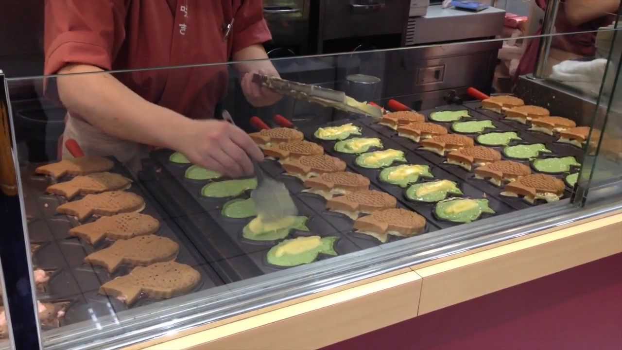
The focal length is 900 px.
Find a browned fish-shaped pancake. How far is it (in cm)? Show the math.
Pixel: (153, 281)
Endpoints: (99, 291), (200, 275)
Apparent size = √((200 − 99)² + (291 − 275)²) = 102 px
Actual size ≈ 13.5 cm
Depth = focal length × actual size / apparent size = 900 × 13.5 / 102 = 119.1 cm
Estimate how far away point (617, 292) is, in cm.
161.8
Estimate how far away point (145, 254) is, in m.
1.25
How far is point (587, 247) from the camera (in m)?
1.43
